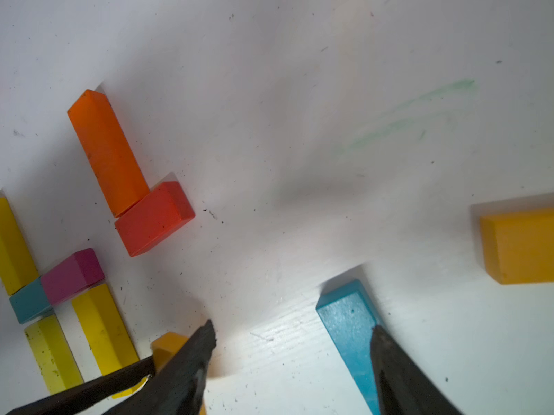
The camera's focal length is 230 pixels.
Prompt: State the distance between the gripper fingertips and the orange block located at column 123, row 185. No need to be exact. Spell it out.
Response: sixteen centimetres

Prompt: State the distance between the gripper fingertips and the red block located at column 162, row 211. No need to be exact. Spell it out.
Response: twelve centimetres

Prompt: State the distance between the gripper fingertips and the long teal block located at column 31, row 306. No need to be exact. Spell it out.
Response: twenty-nine centimetres

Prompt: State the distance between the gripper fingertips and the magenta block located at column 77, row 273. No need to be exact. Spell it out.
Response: twenty-one centimetres

